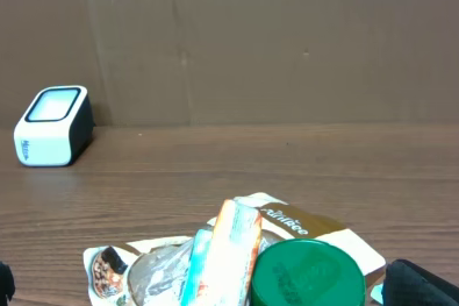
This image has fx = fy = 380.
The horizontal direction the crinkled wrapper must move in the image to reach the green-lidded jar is right.
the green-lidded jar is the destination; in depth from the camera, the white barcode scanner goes closer
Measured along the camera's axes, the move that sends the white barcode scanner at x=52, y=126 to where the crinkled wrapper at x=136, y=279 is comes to 16.6 cm right, 13.1 cm down and 24.6 cm back.
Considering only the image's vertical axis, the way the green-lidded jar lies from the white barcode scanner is down.
